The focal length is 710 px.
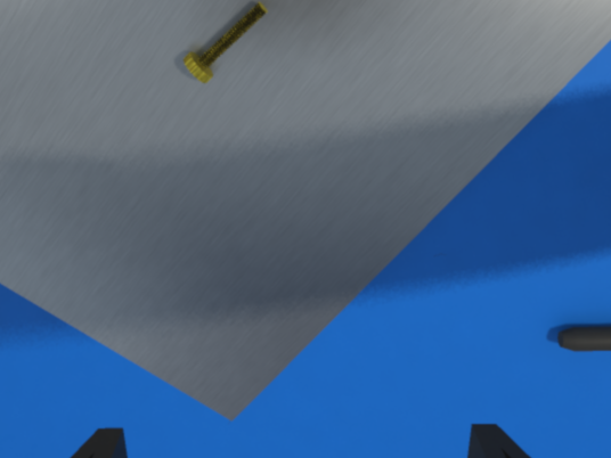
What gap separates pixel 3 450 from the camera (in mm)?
425

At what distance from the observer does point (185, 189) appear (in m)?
0.346

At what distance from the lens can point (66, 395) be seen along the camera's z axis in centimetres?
40.6

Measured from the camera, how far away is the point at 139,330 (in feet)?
1.260

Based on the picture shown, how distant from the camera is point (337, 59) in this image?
31.8 centimetres

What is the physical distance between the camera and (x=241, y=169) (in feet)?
1.121

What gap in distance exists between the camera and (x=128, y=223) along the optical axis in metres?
0.354

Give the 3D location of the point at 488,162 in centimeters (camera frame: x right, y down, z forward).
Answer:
(8.7, -3.2, 34.2)

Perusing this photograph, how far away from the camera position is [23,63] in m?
0.316

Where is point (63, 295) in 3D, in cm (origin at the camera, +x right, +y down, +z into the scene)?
(-12.7, 3.5, 37.3)

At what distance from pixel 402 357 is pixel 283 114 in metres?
0.155

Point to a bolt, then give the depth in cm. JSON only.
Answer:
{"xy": [222, 45], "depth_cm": 30.5}

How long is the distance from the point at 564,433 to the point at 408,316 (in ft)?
0.419
